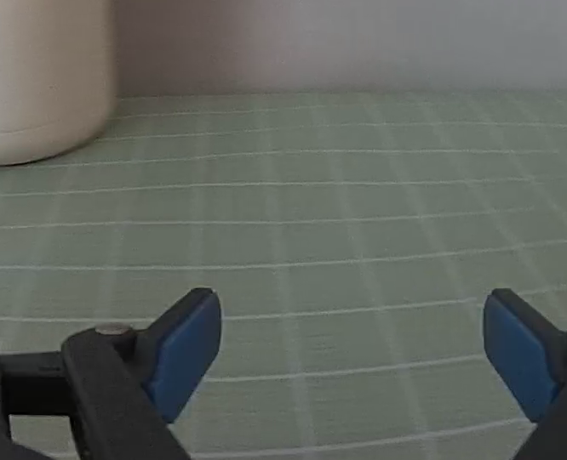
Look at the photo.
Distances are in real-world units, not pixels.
How far would I have to move to get from point 331,221 to point 556,228 in a straight line?
about 10.9 centimetres
Compute the depth of point 368,158 in camera coordinates.
about 35.0 centimetres
What is the depth value of point 209,78?
about 45.0 centimetres
Looking at this photo, what's the depth of point 282,395?
about 20.4 centimetres
distance point 209,78 and point 78,50
about 13.5 centimetres
